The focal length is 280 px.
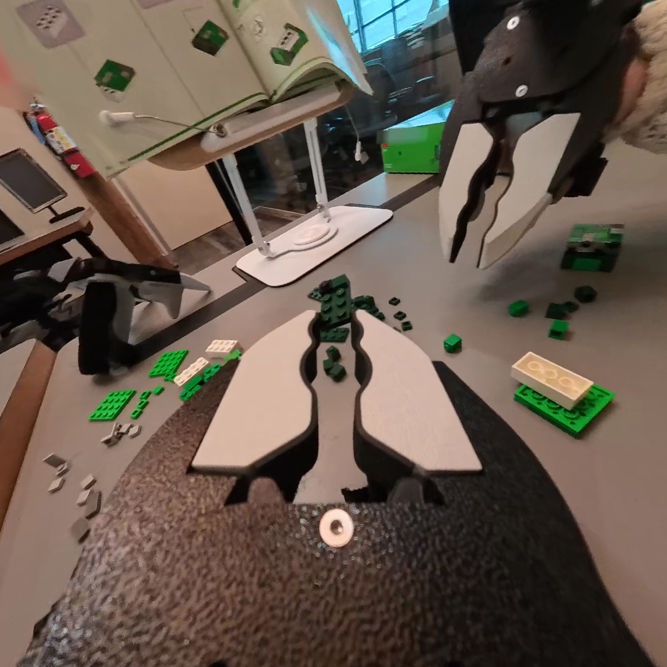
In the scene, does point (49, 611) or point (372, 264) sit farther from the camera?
point (372, 264)

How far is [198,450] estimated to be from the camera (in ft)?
0.217

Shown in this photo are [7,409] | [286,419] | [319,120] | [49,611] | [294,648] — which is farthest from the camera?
[319,120]

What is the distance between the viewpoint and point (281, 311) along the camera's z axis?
1.032ft

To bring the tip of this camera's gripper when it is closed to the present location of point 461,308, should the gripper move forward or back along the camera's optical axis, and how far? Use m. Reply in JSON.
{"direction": "forward", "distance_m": 0.090}

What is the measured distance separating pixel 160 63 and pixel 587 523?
0.428 meters

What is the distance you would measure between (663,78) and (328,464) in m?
0.299

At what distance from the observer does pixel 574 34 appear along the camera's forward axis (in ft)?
0.494

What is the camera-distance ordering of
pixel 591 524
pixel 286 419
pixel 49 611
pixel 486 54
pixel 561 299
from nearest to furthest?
1. pixel 286 419
2. pixel 591 524
3. pixel 49 611
4. pixel 486 54
5. pixel 561 299

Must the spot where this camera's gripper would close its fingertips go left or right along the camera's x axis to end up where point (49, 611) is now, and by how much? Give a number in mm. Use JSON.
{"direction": "left", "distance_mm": 154}

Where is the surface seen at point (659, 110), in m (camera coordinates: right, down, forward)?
(0.200, -0.137, 0.172)

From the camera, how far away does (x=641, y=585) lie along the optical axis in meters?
0.101

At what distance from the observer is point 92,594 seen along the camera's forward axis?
45mm

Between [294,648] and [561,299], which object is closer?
[294,648]

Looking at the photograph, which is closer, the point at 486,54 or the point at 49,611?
the point at 49,611

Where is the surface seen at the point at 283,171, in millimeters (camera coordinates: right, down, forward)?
(-602, -1946, 3354)

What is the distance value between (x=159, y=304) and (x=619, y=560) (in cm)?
51.5

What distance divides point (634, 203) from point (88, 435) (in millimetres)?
559

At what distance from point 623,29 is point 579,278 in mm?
145

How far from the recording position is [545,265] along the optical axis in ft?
0.803

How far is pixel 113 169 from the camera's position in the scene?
0.806ft

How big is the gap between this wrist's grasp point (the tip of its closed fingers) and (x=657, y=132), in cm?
24.4

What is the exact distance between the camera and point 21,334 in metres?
2.019

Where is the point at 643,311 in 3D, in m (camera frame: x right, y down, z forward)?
(0.203, -0.014, 0.183)

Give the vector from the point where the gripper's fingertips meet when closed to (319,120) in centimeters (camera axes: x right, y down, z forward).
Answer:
(-14.6, -214.5, 268.9)

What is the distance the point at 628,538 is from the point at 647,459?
3.8cm

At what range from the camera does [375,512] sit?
0.170 ft
